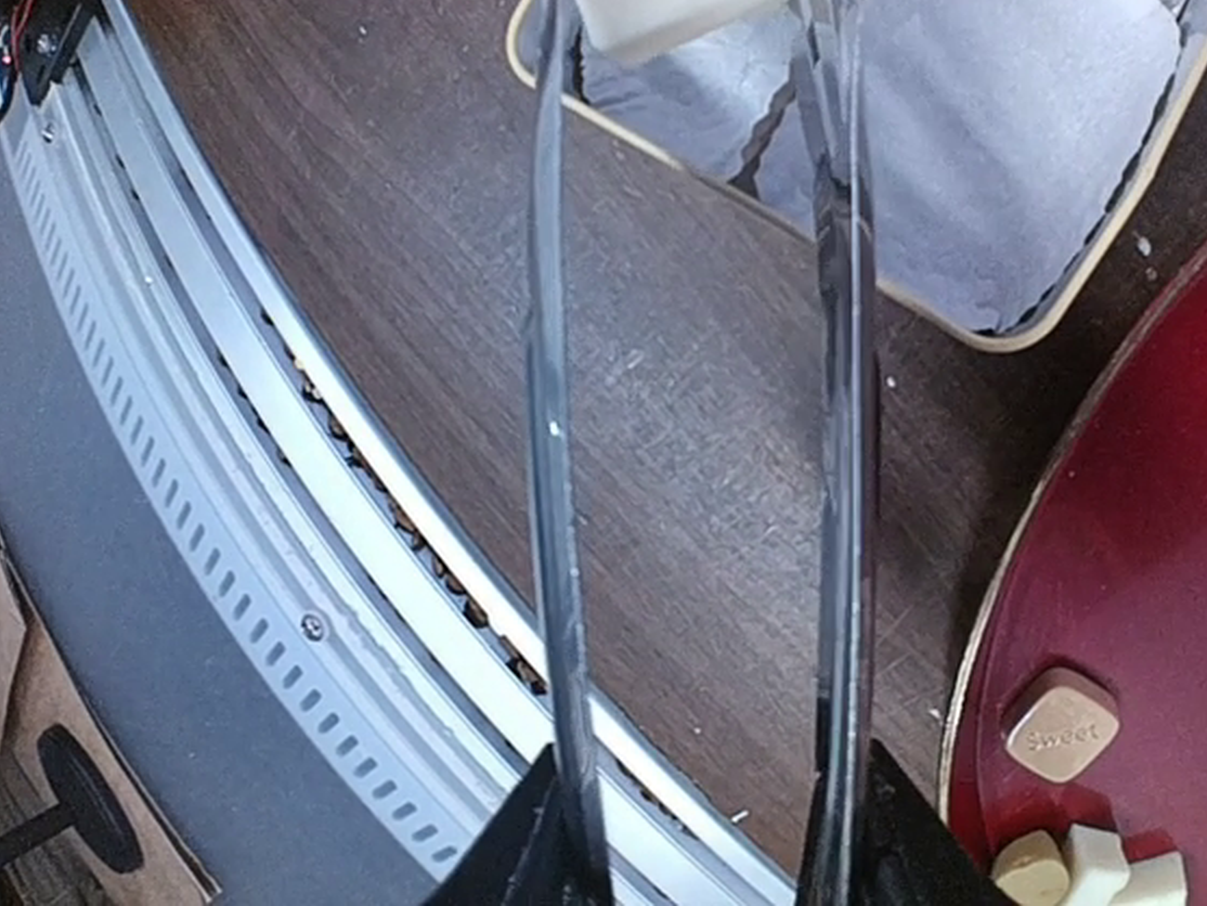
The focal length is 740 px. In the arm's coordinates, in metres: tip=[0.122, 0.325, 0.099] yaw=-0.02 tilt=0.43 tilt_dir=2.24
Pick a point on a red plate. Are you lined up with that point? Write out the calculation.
Red plate: at (1195, 560)
Going straight down, the gripper lands at: (814, 568)
Error right in the image ≈ 0.097 m
Error up in the image ≈ 0.003 m
Image right, in the arm's axes = (cos(yaw), sin(yaw)) = (cos(-0.02), sin(-0.02)) = (1.000, -0.020)
Image up, in the arm's axes = (-sin(yaw), cos(yaw)) = (0.020, 1.000)
Move = error right × image right + error up × image up = 0.097 × (1.000, -0.020) + 0.003 × (0.020, 1.000) = (0.097, 0.001) m
New position = tip + move = (0.122, 0.325) + (0.097, 0.001) = (0.219, 0.326) m
Distance to move = √(0.097² + 0.001²) = 0.097 m
Lined up (within 0.02 m)? 0.097 ≥ 0.02, so no
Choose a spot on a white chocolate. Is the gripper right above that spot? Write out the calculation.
White chocolate: at (1093, 852)
Going straight down, the gripper lands at: (814, 568)
Error right in the image ≈ 0.082 m
Error up in the image ≈ -0.079 m
Image right, in the arm's axes = (cos(yaw), sin(yaw)) = (cos(-0.02), sin(-0.02)) = (1.000, -0.020)
Image up, in the arm's axes = (-sin(yaw), cos(yaw)) = (0.020, 1.000)
Move = error right × image right + error up × image up = 0.082 × (1.000, -0.020) + (-0.079) × (0.020, 1.000) = (0.080, -0.081) m
New position = tip + move = (0.122, 0.325) + (0.080, -0.081) = (0.202, 0.244) m
Distance to move = √(0.080² + (-0.081)²) = 0.114 m
Lined up (within 0.02 m)? 0.114 ≥ 0.02, so no
